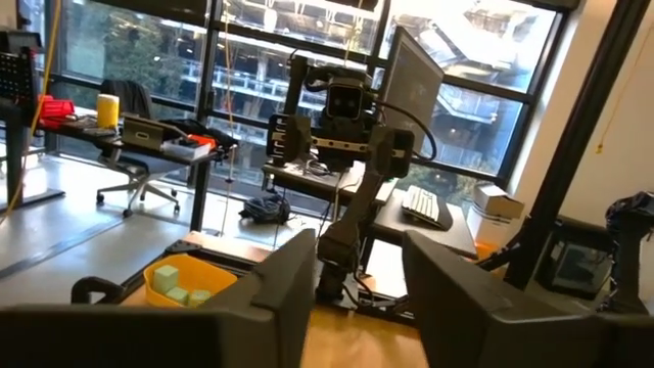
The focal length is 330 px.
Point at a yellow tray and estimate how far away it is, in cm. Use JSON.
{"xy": [202, 276], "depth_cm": 64.8}
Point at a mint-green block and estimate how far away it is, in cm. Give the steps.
Position in the image: (167, 274)
Edges: (164, 294), (167, 265)
Size in pixels = sqrt((167 - 164)^2 + (294 - 265)^2) = 29 px
Physical size ≈ 4.9 cm
Depth = focal length * physical size / size in pixels = 330 * 4.9 / 29 = 55.8 cm
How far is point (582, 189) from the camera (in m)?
2.690
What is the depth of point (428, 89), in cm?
121.0
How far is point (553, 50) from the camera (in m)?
2.905
